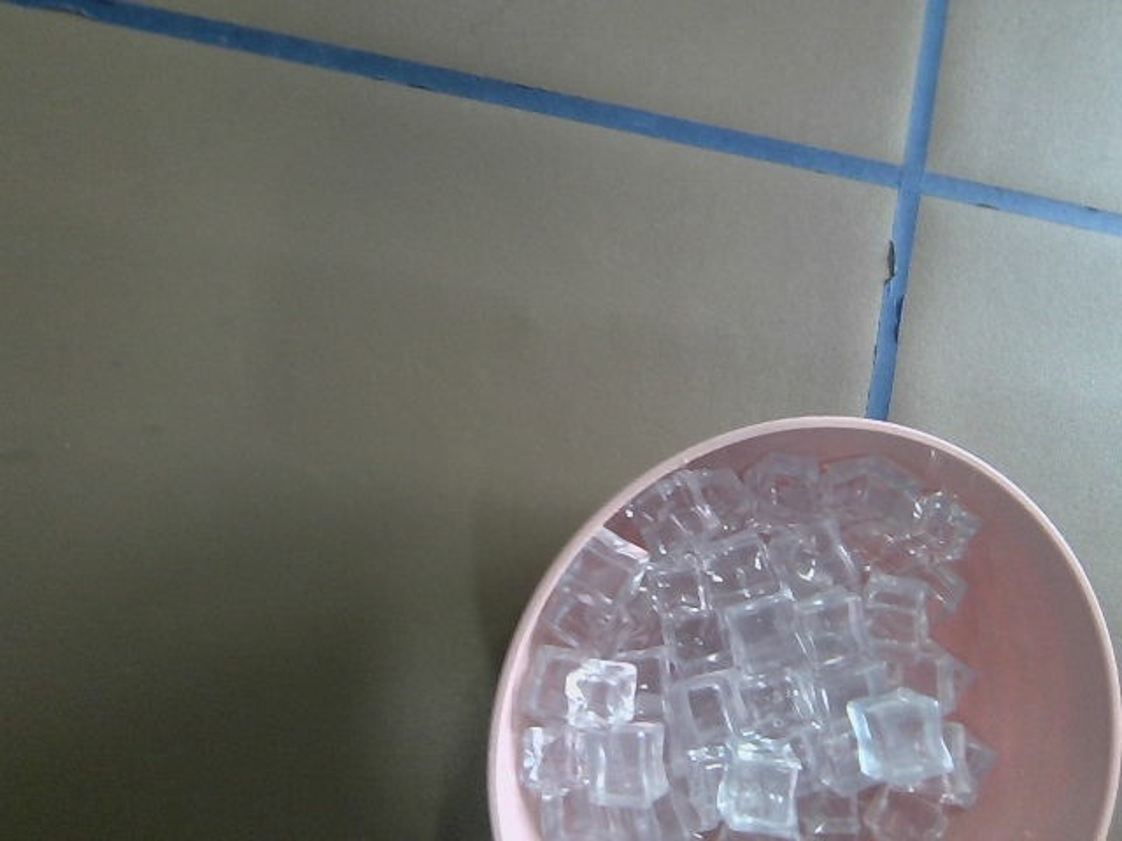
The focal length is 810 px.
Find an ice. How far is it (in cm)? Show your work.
Pixel: (898, 726)
Opposite edges: (858, 748), (940, 729)
Apparent size = √((940 - 858)² + (748 - 729)²) = 84 px
Physical size ≈ 2.7 cm
Distance = focal length × physical size / apparent size = 810 × 2.7 / 84 = 26.0 cm
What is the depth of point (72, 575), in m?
0.307
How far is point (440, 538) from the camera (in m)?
0.327
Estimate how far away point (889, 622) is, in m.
0.283
